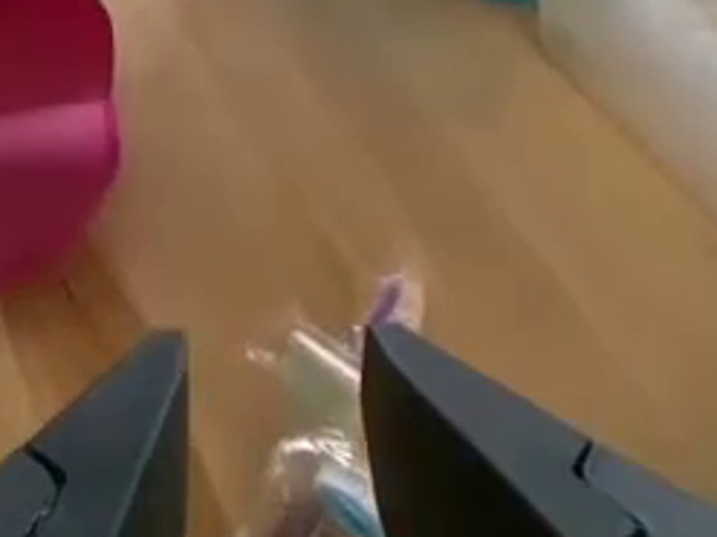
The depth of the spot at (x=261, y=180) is 14 inches.
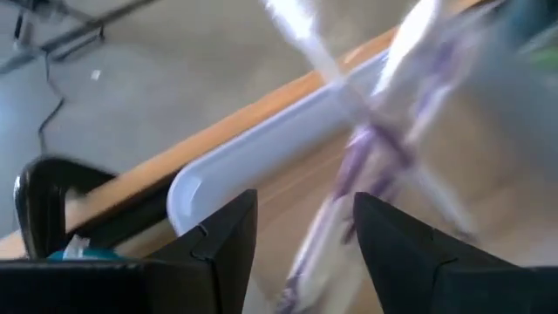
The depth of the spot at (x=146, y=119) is 49 inches.
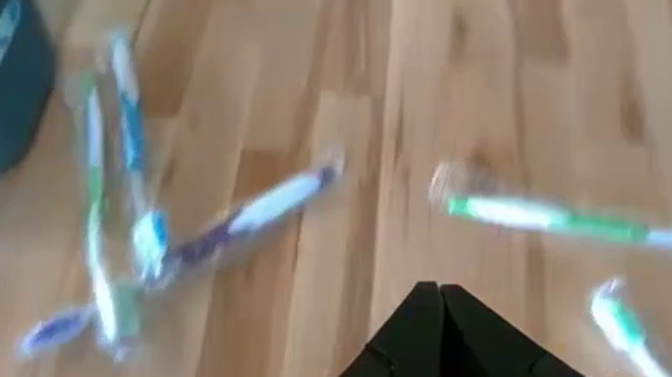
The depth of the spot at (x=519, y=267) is 12 inches.
